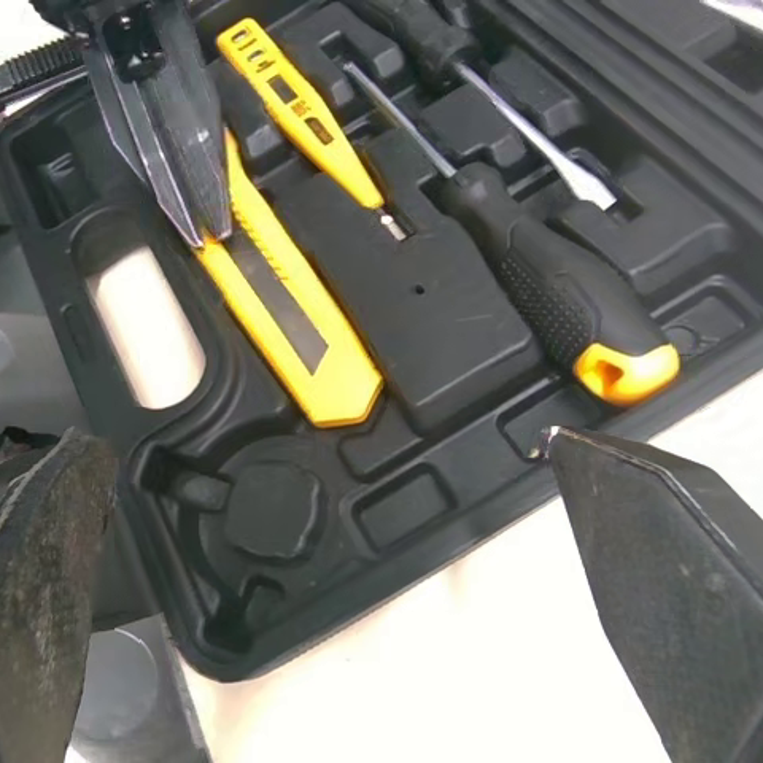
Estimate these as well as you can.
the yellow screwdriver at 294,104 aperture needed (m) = 0.016
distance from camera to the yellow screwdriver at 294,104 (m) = 0.224
